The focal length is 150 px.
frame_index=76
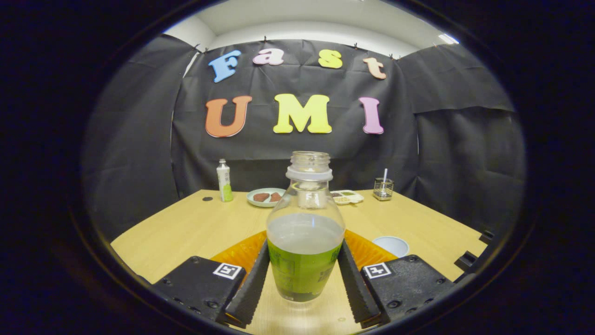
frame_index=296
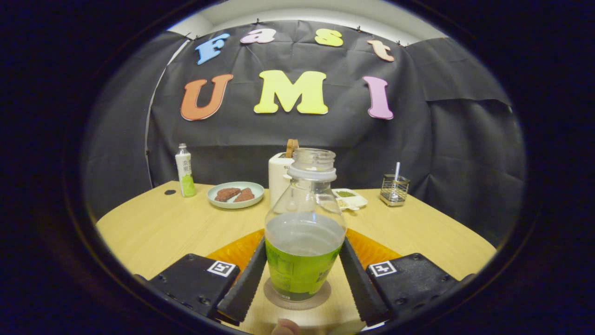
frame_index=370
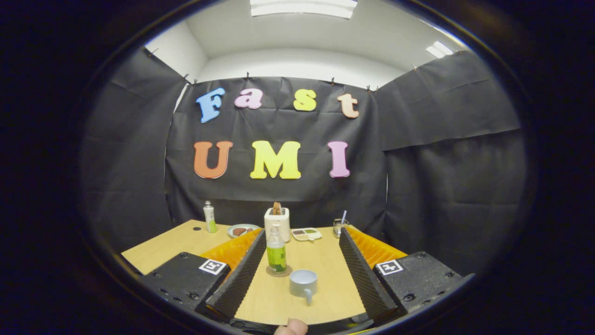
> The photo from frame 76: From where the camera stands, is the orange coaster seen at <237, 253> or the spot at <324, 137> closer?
The orange coaster seen at <237, 253>.
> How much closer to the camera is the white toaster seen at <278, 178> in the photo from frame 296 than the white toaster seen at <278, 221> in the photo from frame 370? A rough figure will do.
0.31 metres.
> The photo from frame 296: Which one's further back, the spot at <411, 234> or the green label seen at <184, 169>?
The green label seen at <184, 169>.
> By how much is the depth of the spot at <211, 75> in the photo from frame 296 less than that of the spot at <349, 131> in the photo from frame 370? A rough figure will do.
0.57 metres.
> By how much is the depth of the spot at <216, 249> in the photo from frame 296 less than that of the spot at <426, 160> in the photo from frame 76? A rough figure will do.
0.61 metres.
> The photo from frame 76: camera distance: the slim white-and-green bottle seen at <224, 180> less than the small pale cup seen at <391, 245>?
No.
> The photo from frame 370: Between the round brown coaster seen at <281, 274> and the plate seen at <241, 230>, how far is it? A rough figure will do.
Approximately 0.47 metres.
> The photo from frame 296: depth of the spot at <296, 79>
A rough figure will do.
Approximately 0.60 metres.
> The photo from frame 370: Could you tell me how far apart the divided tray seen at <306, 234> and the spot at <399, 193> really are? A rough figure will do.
Approximately 0.76 metres.
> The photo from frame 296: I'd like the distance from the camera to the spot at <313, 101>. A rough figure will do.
Approximately 0.62 metres.
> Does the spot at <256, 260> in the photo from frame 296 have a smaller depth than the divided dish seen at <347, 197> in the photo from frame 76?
Yes.
